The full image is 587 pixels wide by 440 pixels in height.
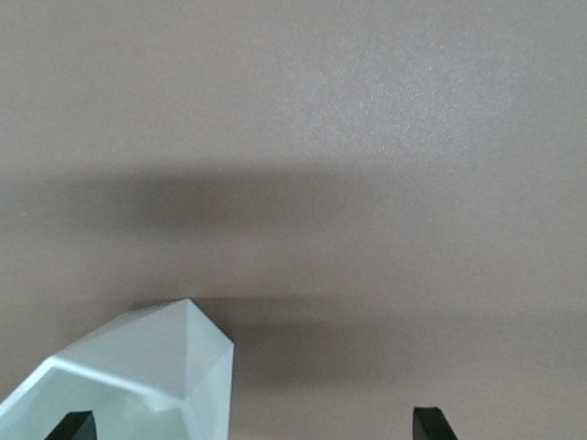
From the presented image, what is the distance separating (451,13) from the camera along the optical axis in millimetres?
236

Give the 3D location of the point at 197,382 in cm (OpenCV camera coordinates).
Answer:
(-3.6, 6.1, 19.9)

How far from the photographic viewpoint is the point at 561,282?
25.2cm

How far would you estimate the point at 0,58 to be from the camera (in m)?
0.250

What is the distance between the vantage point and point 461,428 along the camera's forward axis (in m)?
0.267

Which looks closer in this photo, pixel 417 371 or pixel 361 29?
pixel 361 29

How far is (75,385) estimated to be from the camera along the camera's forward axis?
0.213 meters

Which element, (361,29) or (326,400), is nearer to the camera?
(361,29)

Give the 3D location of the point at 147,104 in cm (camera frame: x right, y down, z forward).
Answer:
(-6.8, -5.4, 25.0)

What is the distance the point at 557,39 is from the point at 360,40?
8.6 cm

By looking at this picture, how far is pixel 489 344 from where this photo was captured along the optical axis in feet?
0.852

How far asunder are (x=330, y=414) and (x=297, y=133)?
0.460ft

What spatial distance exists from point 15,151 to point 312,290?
0.519 ft

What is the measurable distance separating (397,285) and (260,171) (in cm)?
8.5

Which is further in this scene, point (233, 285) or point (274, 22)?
point (233, 285)

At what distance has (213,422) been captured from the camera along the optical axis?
8.16 inches

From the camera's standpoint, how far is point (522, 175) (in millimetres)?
246

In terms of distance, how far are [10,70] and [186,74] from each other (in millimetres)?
84

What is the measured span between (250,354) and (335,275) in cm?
5.9

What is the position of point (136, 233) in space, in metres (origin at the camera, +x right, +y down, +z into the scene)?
(-0.076, 0.007, 0.260)

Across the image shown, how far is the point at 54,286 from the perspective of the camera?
26.7 cm
